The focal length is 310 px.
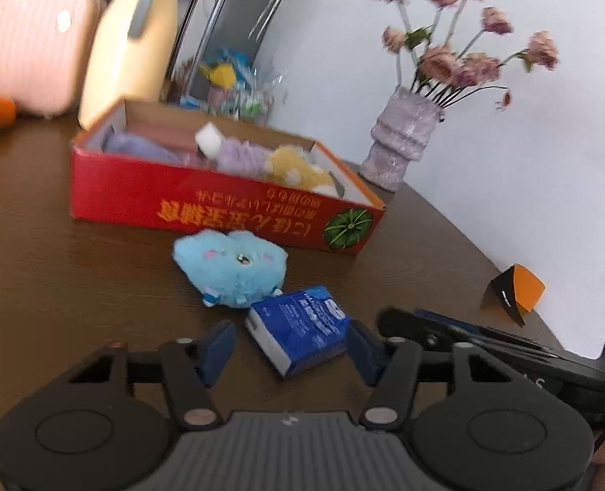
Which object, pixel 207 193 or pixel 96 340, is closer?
pixel 96 340

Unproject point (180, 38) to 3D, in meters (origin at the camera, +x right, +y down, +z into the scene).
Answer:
(-1.709, -2.958, 3.441)

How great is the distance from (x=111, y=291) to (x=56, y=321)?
0.051 meters

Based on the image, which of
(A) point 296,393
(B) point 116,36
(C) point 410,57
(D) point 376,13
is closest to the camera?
(A) point 296,393

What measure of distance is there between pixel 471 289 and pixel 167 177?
469mm

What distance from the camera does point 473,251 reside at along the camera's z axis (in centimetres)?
63.4

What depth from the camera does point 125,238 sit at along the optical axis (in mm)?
243

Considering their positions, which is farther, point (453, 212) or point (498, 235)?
point (453, 212)

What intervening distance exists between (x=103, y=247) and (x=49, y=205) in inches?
3.60

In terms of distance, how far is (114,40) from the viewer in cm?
31.8

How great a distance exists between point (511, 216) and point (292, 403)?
26.79 inches

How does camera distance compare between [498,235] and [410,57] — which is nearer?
[498,235]

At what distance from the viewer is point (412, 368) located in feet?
0.255

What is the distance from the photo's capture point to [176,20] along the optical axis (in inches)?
14.73

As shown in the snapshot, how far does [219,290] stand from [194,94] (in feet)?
10.103

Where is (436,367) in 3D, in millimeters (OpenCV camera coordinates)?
(42, 38, 86)

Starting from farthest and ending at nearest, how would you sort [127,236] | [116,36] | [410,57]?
[410,57] → [116,36] → [127,236]

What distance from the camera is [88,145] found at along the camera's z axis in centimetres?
22.7

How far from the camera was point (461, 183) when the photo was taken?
0.748m

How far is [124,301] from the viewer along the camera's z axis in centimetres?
19.4

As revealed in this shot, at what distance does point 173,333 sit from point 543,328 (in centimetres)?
64.5

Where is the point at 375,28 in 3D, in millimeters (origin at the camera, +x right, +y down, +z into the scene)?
(340, -979, 1124)

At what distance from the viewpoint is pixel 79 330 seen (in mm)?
158
